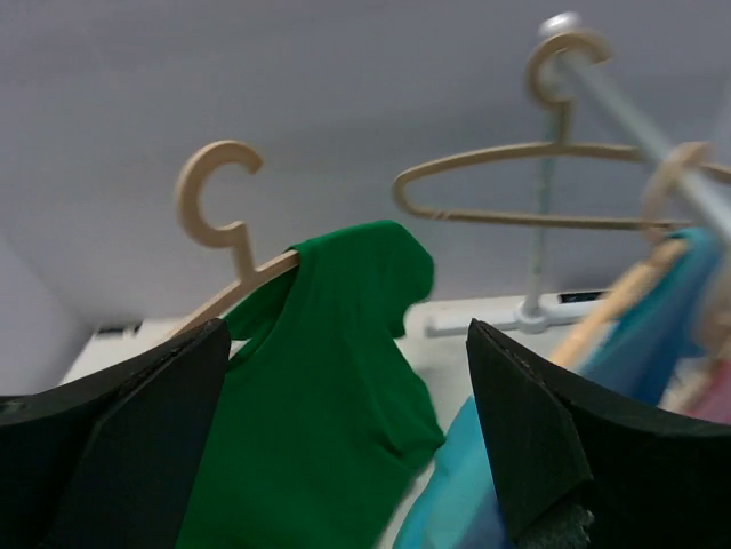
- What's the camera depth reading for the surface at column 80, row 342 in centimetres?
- 100.5 cm
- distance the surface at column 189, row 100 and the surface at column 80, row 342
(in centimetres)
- 66.3 cm
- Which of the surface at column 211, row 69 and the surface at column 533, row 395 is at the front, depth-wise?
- the surface at column 533, row 395
